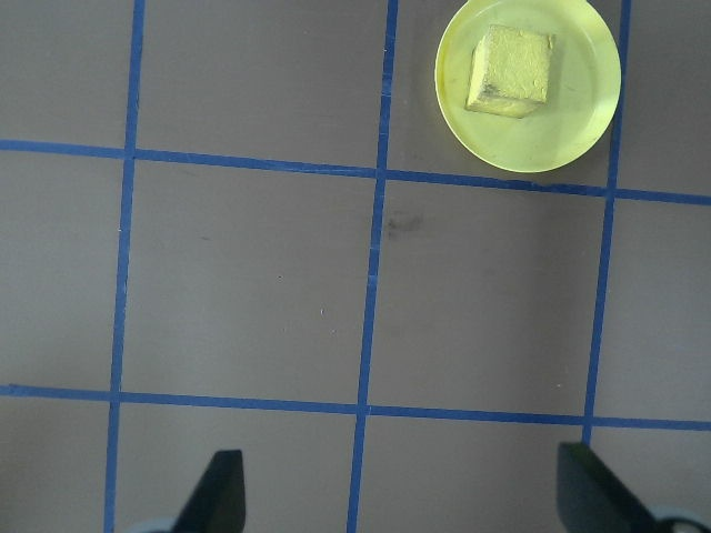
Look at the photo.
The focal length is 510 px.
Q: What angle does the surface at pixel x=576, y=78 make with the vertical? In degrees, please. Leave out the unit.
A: 88
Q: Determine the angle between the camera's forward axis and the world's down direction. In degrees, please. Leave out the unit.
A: 5
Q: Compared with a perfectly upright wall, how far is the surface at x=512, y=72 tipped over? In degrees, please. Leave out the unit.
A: 87
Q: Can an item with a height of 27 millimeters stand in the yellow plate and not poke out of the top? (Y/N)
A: N
